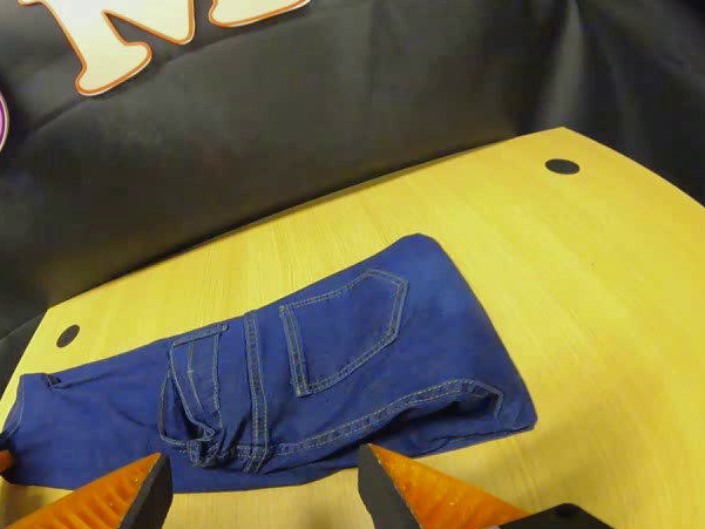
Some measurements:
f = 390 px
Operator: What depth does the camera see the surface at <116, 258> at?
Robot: Somewhere near 55.3 centimeters.
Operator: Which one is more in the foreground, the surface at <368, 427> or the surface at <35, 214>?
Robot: The surface at <368, 427>, I think.
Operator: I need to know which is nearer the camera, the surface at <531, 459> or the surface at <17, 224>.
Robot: Looks like the surface at <531, 459>.
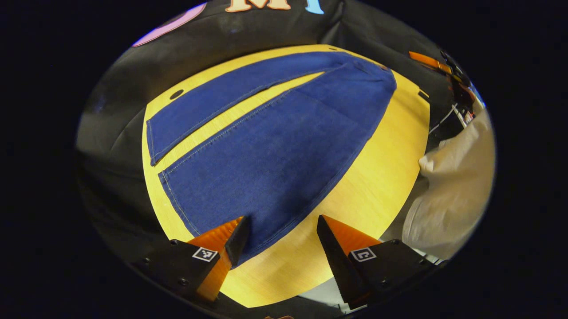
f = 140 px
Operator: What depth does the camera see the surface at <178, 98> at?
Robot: Somewhere near 25.8 centimeters.
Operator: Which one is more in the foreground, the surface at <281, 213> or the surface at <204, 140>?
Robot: The surface at <281, 213>, I think.
